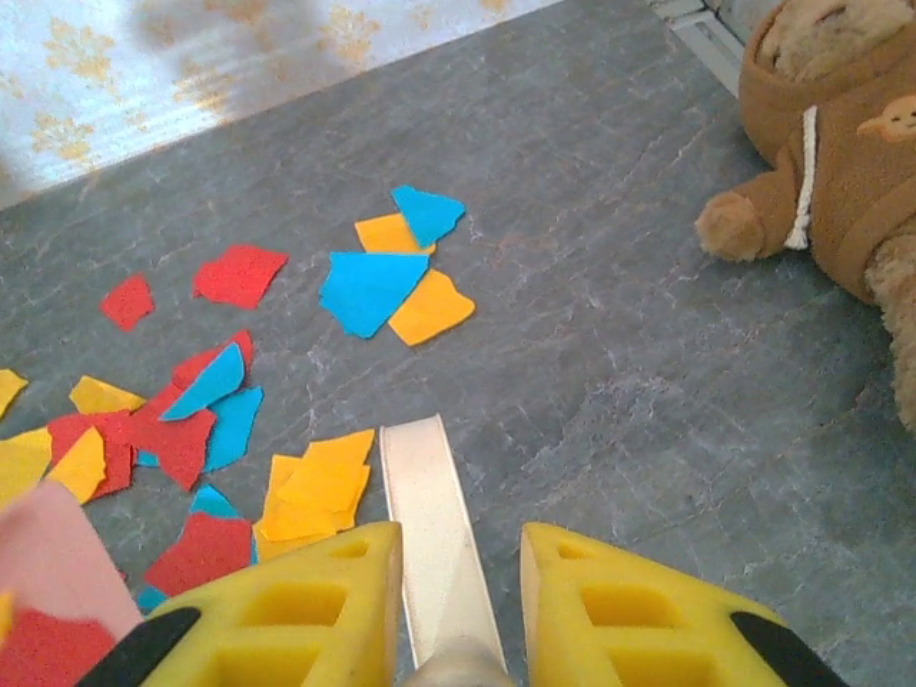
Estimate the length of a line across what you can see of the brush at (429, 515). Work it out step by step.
Actual size: about 6.4 cm
Edge pixels: (411, 423), (454, 639)
Size in the image = sqrt((454 - 411)^2 + (639 - 423)^2) = 220 px
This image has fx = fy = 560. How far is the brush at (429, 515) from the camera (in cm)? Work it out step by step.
Depth = focal length * actual size / size in the image = 560 * 6.4 / 220 = 16.3 cm
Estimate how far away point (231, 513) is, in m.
0.33
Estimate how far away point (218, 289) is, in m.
0.43
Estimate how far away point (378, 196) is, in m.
0.45
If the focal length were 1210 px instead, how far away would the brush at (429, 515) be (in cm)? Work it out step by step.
Depth = focal length * actual size / size in the image = 1210 * 6.4 / 220 = 35.2 cm
